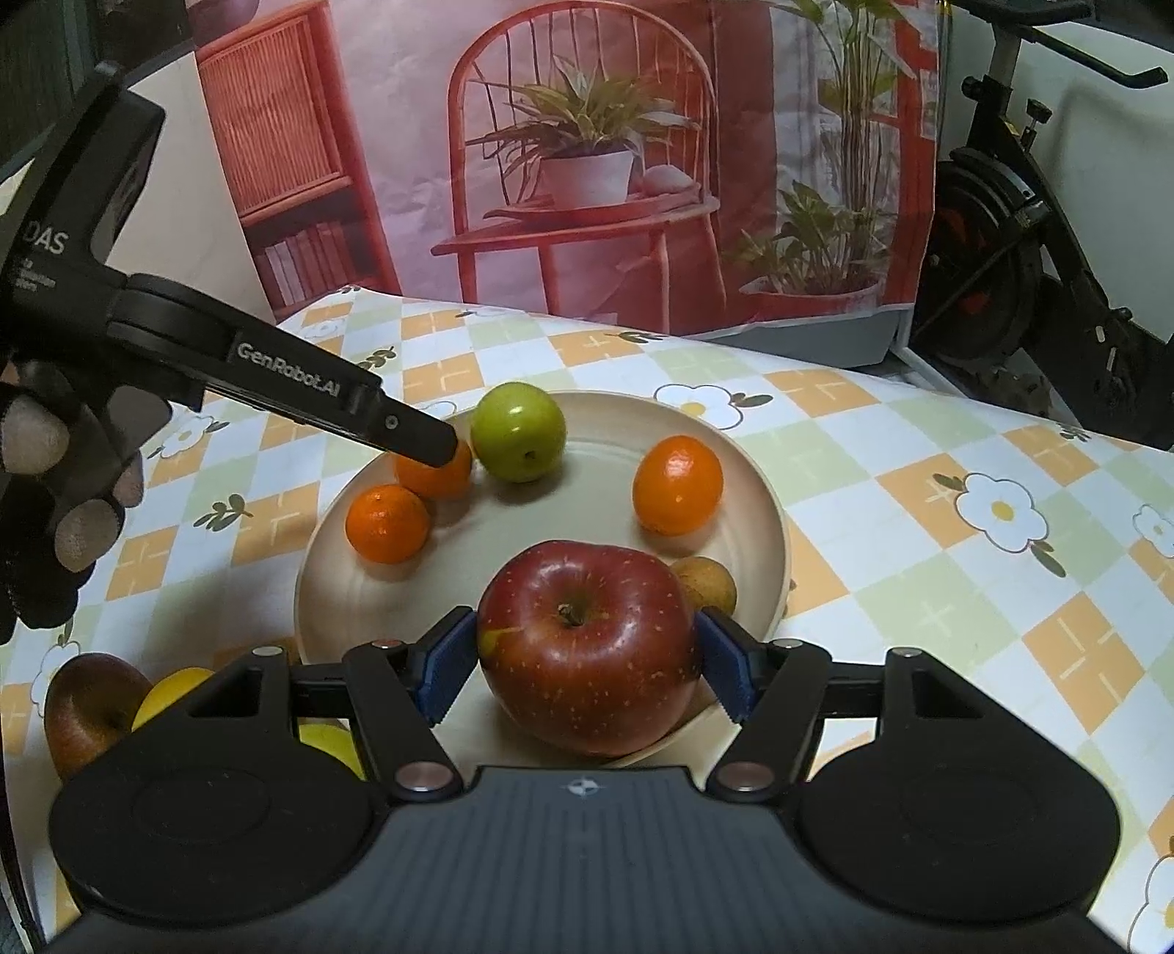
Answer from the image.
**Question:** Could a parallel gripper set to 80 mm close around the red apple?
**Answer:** Yes

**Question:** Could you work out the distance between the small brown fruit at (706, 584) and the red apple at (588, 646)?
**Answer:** 76 mm

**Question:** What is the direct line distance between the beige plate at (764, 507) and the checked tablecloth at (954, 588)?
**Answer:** 94 mm

